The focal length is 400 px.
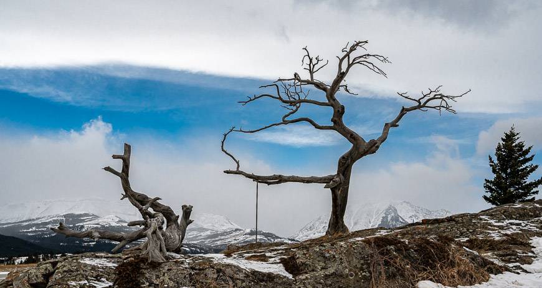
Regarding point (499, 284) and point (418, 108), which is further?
point (418, 108)

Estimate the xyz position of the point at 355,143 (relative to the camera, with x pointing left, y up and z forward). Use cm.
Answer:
(-422, 5, 2003)

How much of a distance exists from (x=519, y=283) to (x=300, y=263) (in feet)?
13.0

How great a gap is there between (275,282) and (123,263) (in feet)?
8.96

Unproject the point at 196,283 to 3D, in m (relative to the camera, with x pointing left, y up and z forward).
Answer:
(1.27, -2.38, 6.81)

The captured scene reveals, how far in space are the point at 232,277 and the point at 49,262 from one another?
10.8 feet

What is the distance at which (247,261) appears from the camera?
25.8 ft

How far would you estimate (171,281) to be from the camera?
6793mm

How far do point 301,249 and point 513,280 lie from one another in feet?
14.7

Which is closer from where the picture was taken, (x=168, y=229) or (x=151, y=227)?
(x=151, y=227)

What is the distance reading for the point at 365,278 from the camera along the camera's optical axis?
7320mm

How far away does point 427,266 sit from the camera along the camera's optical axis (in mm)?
7770

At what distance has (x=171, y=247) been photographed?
1163 cm

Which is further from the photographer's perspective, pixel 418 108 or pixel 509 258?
pixel 418 108

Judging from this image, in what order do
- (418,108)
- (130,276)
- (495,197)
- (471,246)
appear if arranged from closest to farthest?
(130,276) → (471,246) → (418,108) → (495,197)

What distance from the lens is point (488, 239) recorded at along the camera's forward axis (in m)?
11.6

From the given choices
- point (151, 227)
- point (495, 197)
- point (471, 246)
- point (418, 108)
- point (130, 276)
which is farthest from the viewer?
point (495, 197)

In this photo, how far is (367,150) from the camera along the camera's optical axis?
1992 cm

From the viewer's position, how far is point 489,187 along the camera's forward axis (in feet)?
142

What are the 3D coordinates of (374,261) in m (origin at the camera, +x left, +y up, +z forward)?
(-1.94, -2.19, 7.48)

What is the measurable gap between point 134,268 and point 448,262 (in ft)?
19.1

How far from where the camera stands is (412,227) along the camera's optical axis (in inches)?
595

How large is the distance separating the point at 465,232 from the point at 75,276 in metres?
11.9
